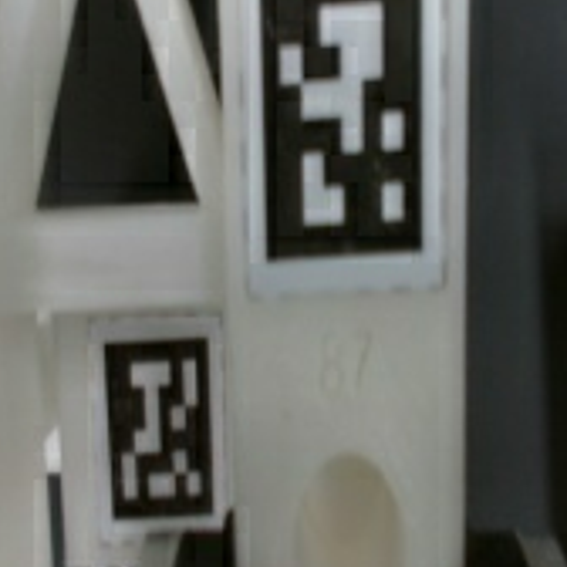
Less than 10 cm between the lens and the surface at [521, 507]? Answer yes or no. No
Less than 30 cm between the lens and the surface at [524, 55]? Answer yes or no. Yes
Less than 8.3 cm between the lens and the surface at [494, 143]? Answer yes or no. No
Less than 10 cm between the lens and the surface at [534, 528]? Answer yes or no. No
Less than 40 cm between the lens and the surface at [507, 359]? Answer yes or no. Yes
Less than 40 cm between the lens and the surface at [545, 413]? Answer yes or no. Yes
